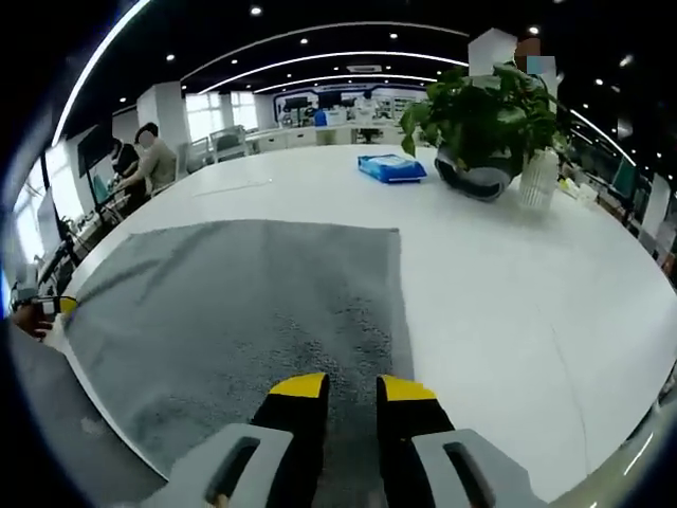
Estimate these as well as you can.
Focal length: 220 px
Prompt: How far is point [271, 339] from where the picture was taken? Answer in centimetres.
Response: It's about 16 centimetres away.

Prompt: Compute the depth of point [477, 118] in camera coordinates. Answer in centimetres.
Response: 28 centimetres from the camera.

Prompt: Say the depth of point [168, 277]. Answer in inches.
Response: Its depth is about 9 inches.

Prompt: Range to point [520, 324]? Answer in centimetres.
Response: Somewhere near 16 centimetres.

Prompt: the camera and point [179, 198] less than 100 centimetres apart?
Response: yes

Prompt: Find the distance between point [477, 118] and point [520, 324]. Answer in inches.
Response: approx 14 inches

